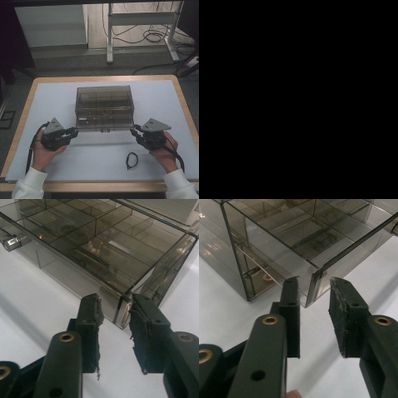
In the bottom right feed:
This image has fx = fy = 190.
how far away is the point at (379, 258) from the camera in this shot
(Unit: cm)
about 25.1 cm
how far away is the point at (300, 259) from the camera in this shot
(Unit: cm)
about 9.0 cm
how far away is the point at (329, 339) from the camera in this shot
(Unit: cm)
about 17.6 cm
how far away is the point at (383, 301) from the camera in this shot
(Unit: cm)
about 20.7 cm
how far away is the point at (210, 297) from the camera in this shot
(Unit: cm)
about 19.8 cm
